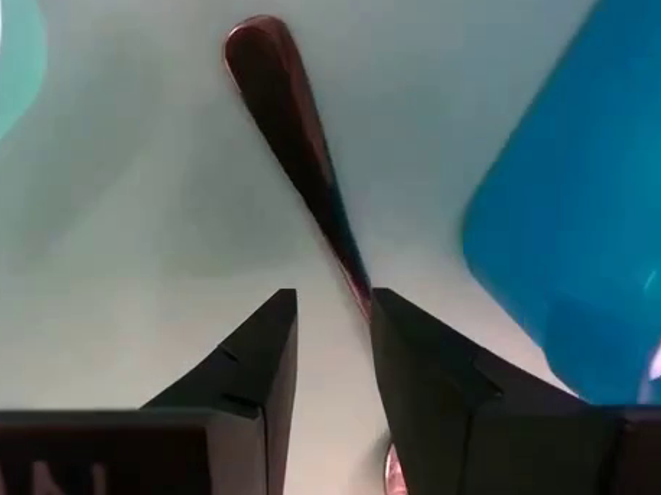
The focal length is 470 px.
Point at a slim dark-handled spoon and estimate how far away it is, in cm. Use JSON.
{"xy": [261, 51], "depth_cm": 11.1}
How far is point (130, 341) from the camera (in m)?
0.124
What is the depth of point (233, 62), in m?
0.110
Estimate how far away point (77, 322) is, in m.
0.120
